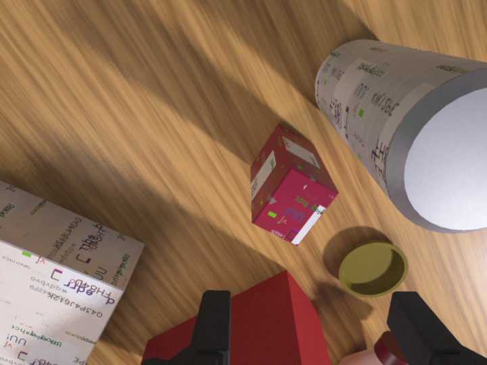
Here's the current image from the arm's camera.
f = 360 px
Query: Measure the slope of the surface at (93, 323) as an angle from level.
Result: 0°
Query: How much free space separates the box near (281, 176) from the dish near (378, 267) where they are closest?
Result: 7.3 centimetres
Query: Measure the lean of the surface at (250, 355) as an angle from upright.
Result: 0°
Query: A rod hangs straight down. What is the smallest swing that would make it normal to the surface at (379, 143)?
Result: 90°
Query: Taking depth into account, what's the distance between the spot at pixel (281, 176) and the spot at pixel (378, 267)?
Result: 15.6 centimetres
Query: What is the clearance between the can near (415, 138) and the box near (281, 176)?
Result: 1.9 centimetres
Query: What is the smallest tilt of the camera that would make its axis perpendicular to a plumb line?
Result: 65°
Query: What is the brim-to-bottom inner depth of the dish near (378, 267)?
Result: 0.6 centimetres
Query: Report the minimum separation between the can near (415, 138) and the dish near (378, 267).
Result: 9.0 centimetres
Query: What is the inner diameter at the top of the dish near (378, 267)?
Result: 4.7 centimetres
